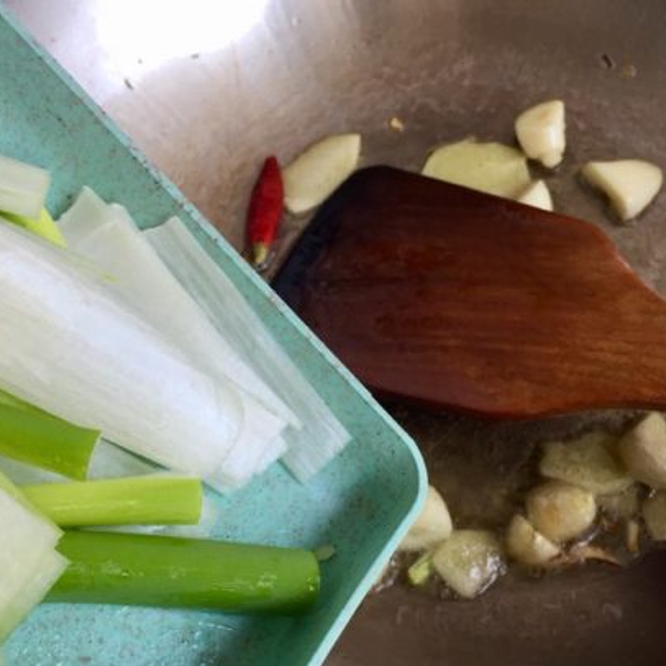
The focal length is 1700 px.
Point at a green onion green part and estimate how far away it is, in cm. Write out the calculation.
Pixel: (186, 574)
Endpoints: (68, 568), (320, 581)
Size in pixels = sqrt((320 - 68)^2 + (581 - 568)^2) = 252 px
Actual size: about 7.2 cm
Distance = focal length * actual size / size in pixels = 1700 * 7.2 / 252 = 48.6 cm
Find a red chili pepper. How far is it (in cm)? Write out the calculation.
Pixel: (264, 212)
Endpoints: (256, 268), (273, 156)
Size in pixels = sqrt((273 - 256)^2 + (268 - 156)^2) = 113 px
Actual size: about 4.4 cm
Distance = focal length * actual size / size in pixels = 1700 * 4.4 / 113 = 66.2 cm
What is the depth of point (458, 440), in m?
0.64
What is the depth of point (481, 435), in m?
0.64
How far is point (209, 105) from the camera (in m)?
0.68
